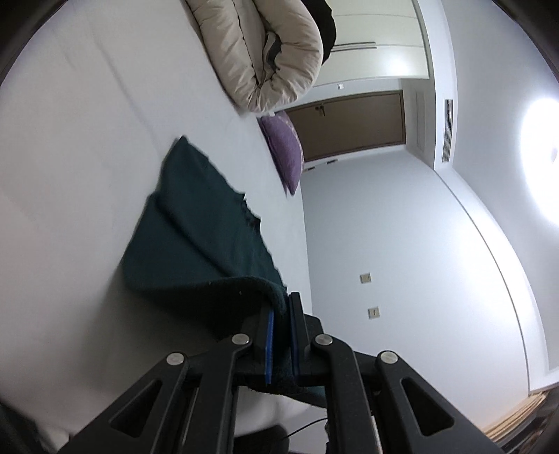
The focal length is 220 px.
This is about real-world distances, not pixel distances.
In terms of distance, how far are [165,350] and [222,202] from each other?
284mm

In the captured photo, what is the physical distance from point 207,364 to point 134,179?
8.48 inches

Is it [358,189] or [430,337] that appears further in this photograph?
[358,189]

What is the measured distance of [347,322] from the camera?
1.541 meters

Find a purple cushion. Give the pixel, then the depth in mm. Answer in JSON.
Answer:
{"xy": [285, 150], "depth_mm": 915}

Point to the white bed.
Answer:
(87, 147)

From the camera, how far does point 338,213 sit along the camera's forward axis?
2284 mm

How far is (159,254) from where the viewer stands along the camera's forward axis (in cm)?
20.6

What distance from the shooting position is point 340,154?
9.298ft

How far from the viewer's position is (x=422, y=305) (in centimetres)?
139.6

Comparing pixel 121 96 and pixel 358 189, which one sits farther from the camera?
pixel 358 189

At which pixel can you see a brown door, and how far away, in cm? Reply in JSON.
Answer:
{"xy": [353, 126], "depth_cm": 253.3}

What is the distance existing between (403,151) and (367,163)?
723mm

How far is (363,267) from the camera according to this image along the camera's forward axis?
179.3 centimetres

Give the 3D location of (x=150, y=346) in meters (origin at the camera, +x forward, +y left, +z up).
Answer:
(0.158, 0.123, -0.103)

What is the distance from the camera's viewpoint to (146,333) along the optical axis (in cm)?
15.9

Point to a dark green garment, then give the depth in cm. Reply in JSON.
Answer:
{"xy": [196, 238], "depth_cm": 27.6}

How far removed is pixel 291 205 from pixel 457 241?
5.836ft

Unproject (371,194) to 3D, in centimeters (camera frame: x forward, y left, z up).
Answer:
(230.3, -108.3, 51.9)

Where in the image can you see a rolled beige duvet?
(266, 52)

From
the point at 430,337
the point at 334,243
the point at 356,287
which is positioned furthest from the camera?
the point at 334,243

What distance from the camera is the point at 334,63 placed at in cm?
182.9
